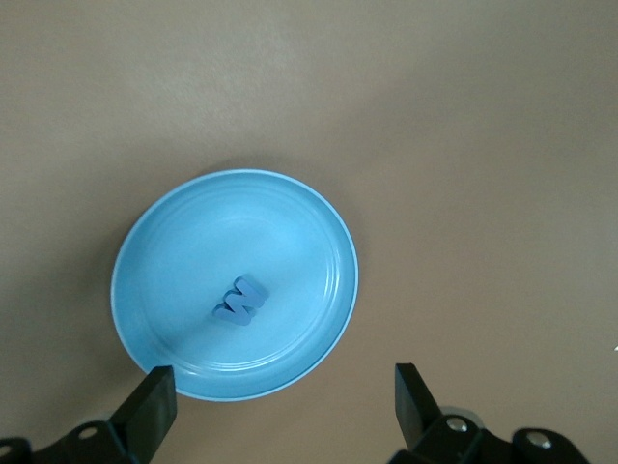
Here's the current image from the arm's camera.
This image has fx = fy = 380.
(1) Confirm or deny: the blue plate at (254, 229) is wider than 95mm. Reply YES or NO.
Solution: YES
